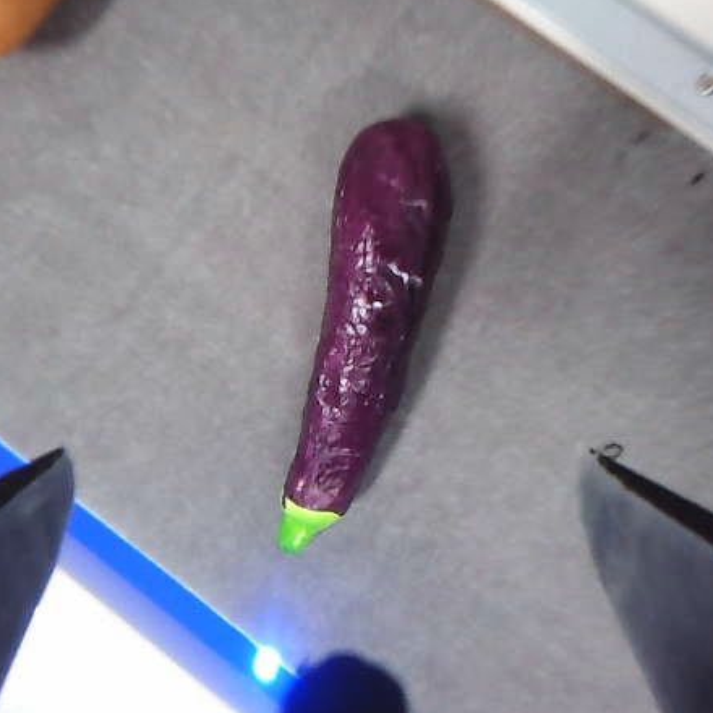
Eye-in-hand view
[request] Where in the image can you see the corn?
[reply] not in this picture
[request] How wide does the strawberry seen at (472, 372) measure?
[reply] strawberry not visible
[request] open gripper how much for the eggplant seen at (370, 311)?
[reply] 0.034m
